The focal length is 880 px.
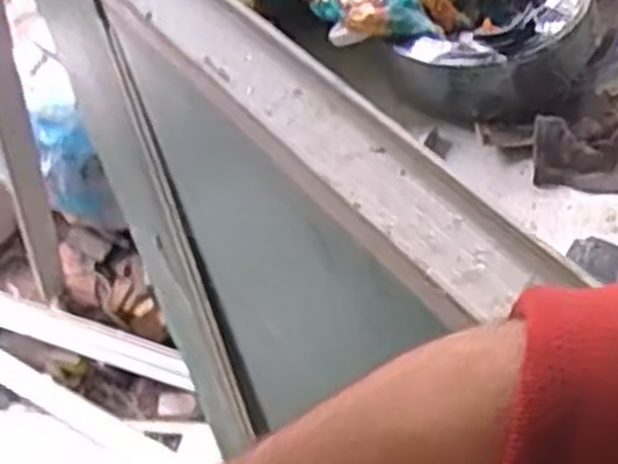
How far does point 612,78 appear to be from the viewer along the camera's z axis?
1.037 meters

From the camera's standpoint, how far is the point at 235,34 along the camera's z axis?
503 millimetres

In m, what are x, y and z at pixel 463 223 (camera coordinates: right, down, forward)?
(0.063, -0.003, 0.359)

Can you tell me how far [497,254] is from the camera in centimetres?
34.2

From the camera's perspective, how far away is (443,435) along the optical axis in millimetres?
197

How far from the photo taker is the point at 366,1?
1.051m

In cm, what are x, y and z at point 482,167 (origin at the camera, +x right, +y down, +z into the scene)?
(20.0, -7.4, 100.5)

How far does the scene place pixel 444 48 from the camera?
3.330 ft

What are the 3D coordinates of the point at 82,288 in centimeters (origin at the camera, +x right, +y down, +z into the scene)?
(-41.2, 10.5, 192.2)

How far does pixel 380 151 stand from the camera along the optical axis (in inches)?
15.87

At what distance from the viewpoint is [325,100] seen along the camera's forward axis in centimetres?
44.5

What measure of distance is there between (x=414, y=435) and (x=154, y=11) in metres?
0.384

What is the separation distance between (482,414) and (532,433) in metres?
0.014

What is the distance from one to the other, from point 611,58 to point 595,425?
95.6 centimetres

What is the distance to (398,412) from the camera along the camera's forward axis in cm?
20.5

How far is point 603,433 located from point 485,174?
83.7 cm
